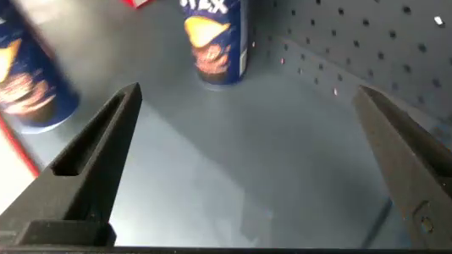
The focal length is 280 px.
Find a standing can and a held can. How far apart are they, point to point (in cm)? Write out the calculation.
Standing can: pixel (212, 17), depth ≈ 27.7 cm
Held can: pixel (11, 59), depth ≈ 22.8 cm
Offset across the image ≈ 17.0 cm
Depth offset = 27.7 - 22.8 = 4.9 cm
Straight-line distance = √(offset across the image² + depth offset²) = √(17.0² + 4.9²) = 17.7 cm
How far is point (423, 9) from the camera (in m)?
0.226
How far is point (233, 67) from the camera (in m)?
0.340
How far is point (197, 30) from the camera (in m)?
0.295
